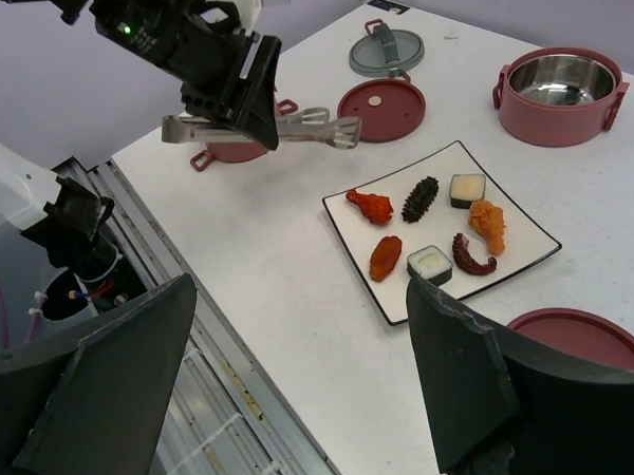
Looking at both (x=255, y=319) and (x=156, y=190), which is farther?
(x=156, y=190)

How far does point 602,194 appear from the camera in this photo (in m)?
0.51

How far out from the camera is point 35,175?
0.47 m

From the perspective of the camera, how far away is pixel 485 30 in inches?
31.52

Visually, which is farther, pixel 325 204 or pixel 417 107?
pixel 417 107

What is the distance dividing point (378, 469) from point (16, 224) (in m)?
0.47

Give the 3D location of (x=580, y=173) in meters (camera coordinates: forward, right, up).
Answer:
(0.540, 0.348, 0.084)

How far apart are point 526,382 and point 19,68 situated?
33.69 inches

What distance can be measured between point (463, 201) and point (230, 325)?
0.33 metres

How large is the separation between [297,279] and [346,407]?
173 millimetres

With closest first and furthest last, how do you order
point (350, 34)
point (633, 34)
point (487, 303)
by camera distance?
point (487, 303), point (633, 34), point (350, 34)

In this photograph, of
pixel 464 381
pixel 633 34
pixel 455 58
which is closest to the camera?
pixel 464 381

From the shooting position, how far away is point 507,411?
0.232 ft

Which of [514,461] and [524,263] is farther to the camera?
[524,263]

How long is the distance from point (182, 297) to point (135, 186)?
0.66 m

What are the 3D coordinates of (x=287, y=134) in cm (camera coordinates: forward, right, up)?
(52.4, -3.7, 13.0)

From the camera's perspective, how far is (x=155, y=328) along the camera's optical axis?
11.3 centimetres

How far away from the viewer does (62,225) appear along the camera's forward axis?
0.49 m

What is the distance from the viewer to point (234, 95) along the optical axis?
40.6 centimetres

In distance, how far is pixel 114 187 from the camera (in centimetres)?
74.5

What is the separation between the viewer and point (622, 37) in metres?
0.63

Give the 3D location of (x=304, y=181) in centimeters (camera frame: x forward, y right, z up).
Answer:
(63.9, -1.9, 8.7)

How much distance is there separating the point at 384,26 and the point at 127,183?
567 millimetres
